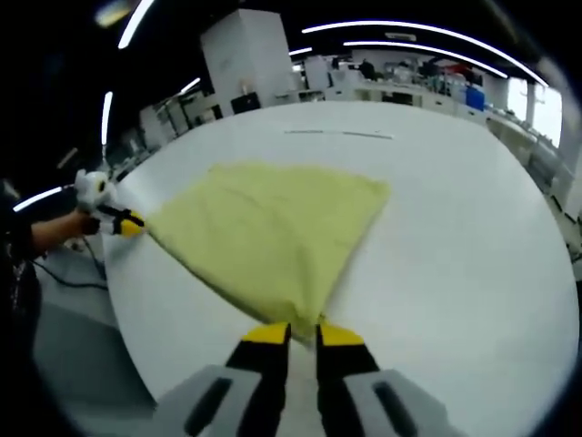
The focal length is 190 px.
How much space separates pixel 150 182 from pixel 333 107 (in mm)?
781

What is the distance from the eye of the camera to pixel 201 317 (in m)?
0.150

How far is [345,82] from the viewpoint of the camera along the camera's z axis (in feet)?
5.453

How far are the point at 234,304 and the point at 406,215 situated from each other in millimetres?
191

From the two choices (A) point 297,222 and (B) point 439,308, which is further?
(A) point 297,222

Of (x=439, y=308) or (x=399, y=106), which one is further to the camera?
(x=399, y=106)

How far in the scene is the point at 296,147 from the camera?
14.83 inches

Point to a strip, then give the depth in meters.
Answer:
(367,135), 0.376 meters

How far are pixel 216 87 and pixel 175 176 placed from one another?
2.966 metres

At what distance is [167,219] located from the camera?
0.946 ft

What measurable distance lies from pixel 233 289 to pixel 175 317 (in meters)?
0.075

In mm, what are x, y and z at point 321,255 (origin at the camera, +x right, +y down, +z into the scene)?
(18, 16, 155)

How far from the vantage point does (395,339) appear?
0.351ft

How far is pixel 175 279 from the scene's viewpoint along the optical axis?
0.617ft

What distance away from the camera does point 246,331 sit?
0.441ft

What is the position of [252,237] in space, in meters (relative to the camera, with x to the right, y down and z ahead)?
(-0.049, 0.002, 0.194)

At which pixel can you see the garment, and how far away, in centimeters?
(267, 228), 19.6 centimeters

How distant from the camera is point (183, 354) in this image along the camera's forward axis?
0.411ft

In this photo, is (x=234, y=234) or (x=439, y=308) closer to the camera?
(x=439, y=308)
